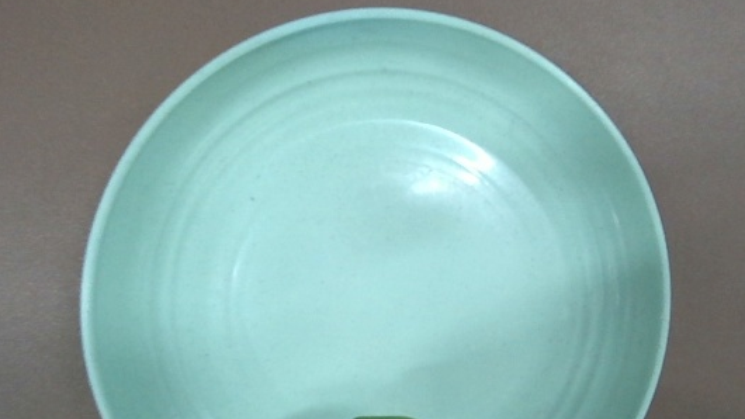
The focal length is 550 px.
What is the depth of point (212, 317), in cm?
19.1
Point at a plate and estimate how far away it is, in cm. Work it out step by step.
Pixel: (380, 214)
Opposite edges: (85, 267), (666, 267)
Apparent size = 666 - 85 = 581 px
Real size ≈ 19.3 cm
Distance = focal length · real size / apparent size = 550 · 19.3 / 581 = 18.3 cm
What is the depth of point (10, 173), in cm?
18.2
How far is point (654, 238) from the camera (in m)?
0.196
